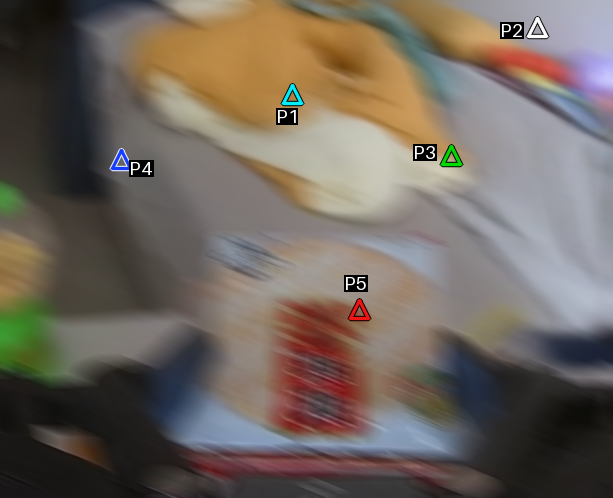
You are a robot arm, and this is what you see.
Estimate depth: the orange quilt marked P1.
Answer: 91.5 centimeters
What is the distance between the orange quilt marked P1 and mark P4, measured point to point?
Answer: 51.0 centimeters
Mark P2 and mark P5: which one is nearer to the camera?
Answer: Mark P5
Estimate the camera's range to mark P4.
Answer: 116.6 centimeters
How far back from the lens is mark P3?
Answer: 101.9 centimeters
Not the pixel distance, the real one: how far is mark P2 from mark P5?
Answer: 128.9 centimeters
